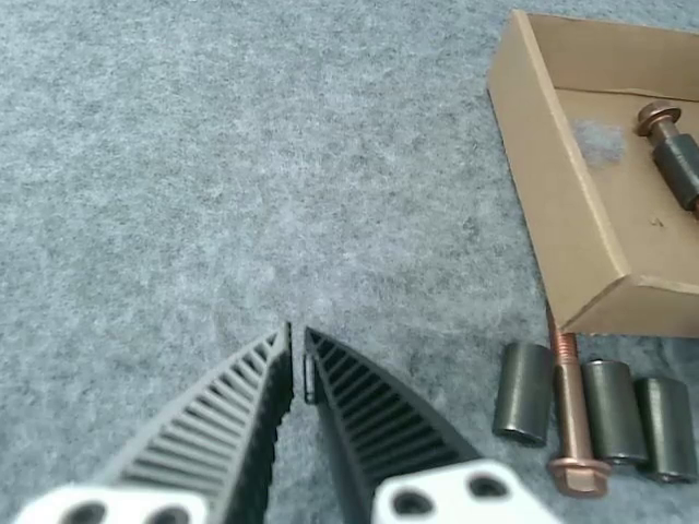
Query: I'm trying to figure out if point <677, 57> or the sleeves at <523, 391> is closer to the camera. Which?
Result: sleeves at <523, 391>
Query: Camera distance of the box at <568, 218>, in centimetres? Round it. Digits only.
Result: 17
Query: In this photo, does point <57, 306> lie less than 38 cm from the point the shot was taken from? Reply YES or NO.
Result: YES.
Query: From where this photo was taken, how far away is point <35, 330>, in centimetres? Round it. Digits only.
Result: 17
Query: What distance is point <516, 238> from the camera at, in centimetres? Round it. Digits only.
Result: 21
Query: Now determine: point <435, 132> or point <248, 217>, which is farther from the camera?
Result: point <435, 132>
Query: From the sleeves at <523, 391>, how far is point <35, 330>, in centimetres? Round it. Digits only.
Result: 16
